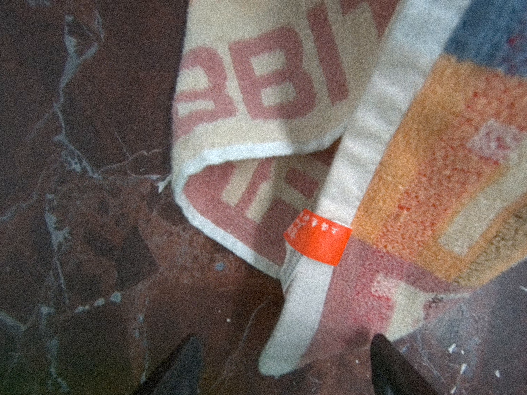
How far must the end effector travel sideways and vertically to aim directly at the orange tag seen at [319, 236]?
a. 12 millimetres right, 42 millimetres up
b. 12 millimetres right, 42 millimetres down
a.
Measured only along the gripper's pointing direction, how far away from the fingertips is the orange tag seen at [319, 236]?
11 millimetres
